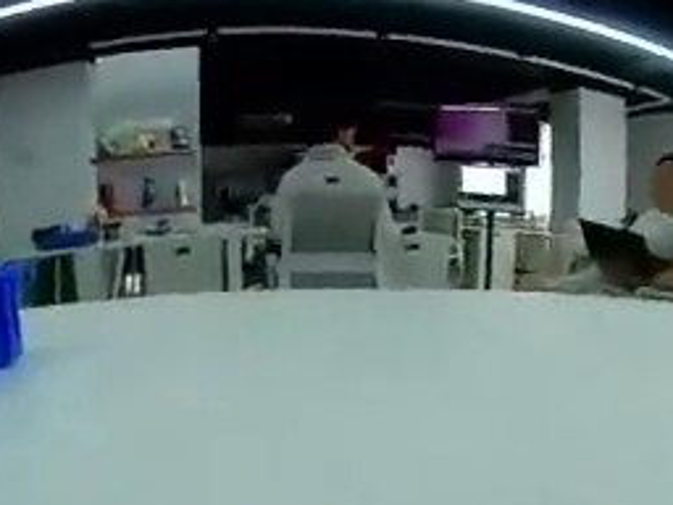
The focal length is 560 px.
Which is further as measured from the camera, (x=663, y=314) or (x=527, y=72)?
(x=527, y=72)

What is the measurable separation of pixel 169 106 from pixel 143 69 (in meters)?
0.377

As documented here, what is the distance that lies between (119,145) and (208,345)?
340.8 cm

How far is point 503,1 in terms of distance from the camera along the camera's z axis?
147.13 inches

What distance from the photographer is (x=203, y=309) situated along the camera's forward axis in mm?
612

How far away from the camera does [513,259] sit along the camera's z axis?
17.935ft

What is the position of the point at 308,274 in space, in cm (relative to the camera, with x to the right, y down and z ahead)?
(-12.2, 10.0, 247.7)

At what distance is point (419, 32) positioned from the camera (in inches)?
197.11

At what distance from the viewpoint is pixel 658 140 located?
224.62 inches

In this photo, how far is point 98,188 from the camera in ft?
11.262

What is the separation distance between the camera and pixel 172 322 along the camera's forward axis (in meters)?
0.536

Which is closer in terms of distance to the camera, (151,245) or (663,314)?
(663,314)

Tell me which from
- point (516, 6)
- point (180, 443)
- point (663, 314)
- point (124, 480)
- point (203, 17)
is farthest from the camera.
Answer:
point (203, 17)

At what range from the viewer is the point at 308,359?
0.399 m

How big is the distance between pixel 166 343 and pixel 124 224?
3.060 meters

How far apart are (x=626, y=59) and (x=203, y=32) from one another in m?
4.062

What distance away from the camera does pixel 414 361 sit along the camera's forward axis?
395 mm

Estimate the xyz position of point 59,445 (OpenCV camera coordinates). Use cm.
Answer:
(-13.6, 8.9, 23.5)

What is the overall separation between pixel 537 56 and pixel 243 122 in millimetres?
3031

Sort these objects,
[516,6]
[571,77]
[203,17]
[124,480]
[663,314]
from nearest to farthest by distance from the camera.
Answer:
[124,480], [663,314], [516,6], [203,17], [571,77]

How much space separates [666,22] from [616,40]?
0.627 meters

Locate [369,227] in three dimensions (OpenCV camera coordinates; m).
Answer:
(0.147, -0.114, 2.495)
